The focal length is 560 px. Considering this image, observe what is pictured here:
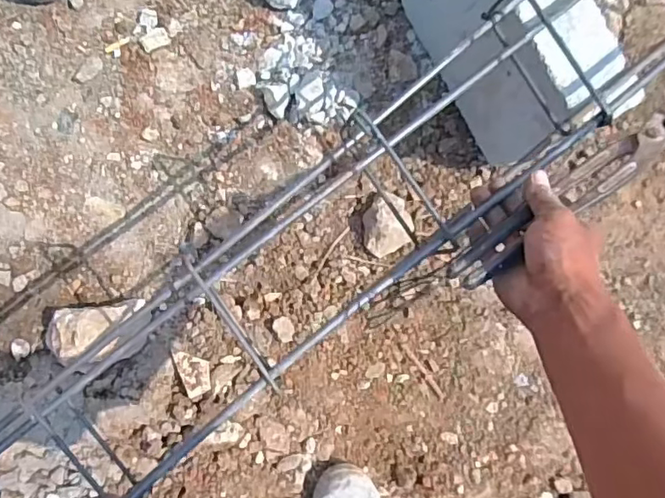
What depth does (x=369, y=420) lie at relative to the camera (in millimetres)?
763

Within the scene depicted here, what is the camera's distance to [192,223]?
0.72 meters

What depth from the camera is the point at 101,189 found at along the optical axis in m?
0.70

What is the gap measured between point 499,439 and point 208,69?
0.63 metres

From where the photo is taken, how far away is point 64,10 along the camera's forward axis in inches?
27.25

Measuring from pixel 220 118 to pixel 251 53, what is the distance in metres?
0.09

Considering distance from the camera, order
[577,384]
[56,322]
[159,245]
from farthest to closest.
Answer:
[159,245] > [56,322] > [577,384]

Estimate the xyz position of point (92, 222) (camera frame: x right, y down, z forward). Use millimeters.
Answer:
(-322, -36, 699)

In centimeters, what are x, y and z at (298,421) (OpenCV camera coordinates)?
(-4.9, 22.6, 73.0)

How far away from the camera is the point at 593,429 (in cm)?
34.8

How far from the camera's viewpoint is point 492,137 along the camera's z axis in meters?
0.73

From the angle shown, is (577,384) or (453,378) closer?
(577,384)

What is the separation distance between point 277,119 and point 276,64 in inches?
2.77

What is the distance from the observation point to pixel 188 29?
719 millimetres

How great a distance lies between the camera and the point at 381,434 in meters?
0.77

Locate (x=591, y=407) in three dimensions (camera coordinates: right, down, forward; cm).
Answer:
(14.8, 9.3, 35.6)

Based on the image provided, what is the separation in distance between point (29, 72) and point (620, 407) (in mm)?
731

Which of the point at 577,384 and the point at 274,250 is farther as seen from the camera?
the point at 274,250

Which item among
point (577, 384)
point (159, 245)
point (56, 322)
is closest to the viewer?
point (577, 384)

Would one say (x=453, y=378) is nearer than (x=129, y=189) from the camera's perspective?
No

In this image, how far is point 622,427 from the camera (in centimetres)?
33.6

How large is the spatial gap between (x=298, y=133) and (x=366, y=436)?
414 mm

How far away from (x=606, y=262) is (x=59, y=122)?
0.76 meters
